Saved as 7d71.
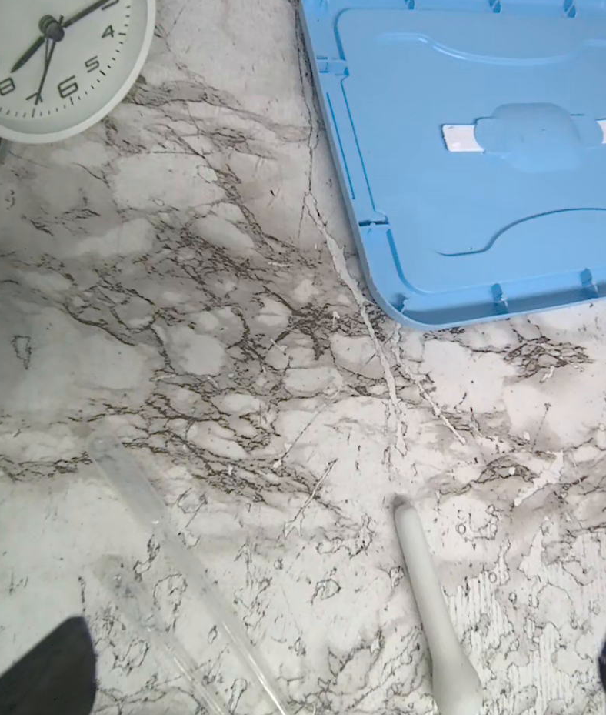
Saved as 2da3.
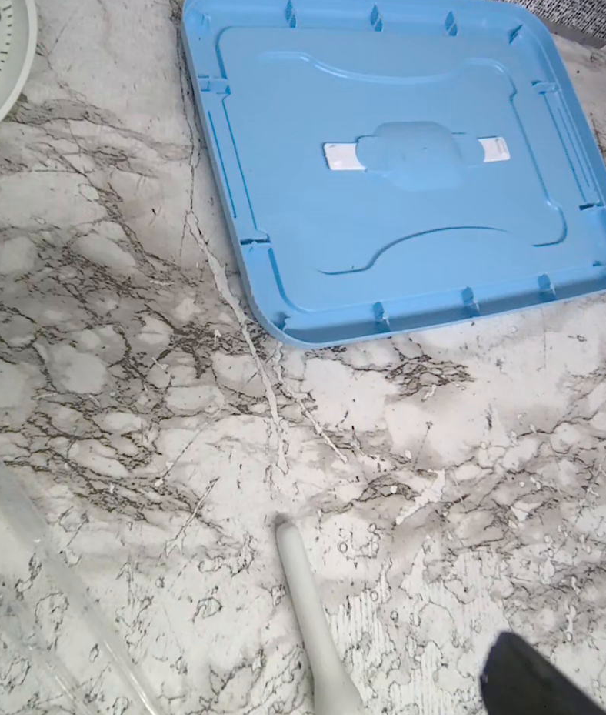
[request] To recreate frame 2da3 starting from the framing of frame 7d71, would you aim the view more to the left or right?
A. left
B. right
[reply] B
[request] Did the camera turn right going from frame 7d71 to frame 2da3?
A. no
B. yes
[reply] B
